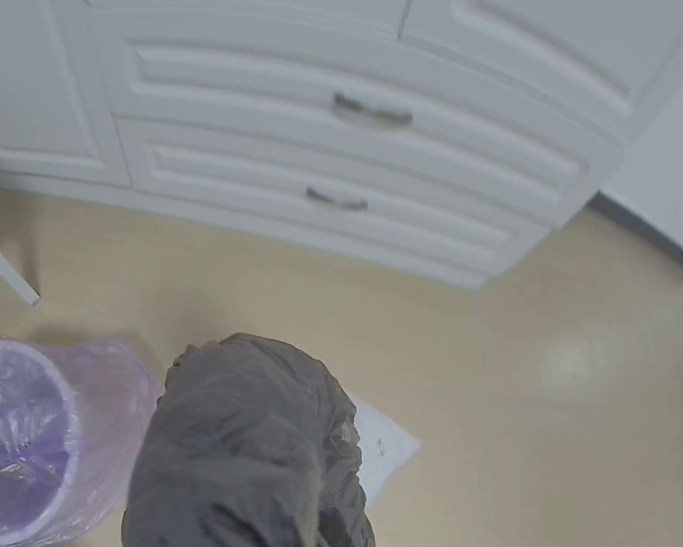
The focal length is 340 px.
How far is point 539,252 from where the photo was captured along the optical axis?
100.2cm

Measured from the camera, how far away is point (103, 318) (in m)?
0.517

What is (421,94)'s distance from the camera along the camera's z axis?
1.411 ft

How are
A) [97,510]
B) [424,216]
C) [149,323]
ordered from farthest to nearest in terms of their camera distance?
[424,216], [149,323], [97,510]

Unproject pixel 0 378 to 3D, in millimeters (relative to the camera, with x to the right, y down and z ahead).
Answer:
(-378, 119, 243)

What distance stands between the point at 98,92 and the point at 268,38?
287 mm

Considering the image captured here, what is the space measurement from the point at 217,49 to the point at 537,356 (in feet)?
2.924

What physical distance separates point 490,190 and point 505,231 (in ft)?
0.382

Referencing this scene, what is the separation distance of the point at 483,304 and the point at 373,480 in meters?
0.476

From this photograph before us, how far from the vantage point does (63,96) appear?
398mm

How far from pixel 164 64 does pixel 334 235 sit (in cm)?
43.9

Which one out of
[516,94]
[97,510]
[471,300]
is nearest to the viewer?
[97,510]

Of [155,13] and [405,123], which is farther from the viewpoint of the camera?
[405,123]

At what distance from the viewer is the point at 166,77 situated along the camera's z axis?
0.399m

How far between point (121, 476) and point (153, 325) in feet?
0.973

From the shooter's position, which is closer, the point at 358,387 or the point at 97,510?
the point at 97,510

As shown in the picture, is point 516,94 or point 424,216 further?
point 424,216

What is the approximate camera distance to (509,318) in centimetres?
82.4

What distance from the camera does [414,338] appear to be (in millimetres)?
707

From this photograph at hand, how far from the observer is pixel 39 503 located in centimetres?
22.3

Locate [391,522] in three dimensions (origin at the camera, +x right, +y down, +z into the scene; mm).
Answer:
(112, 415, 512)

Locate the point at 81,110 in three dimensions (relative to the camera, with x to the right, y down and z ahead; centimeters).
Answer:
(-41.1, -29.2, 42.6)

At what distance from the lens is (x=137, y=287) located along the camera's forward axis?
1.874 ft
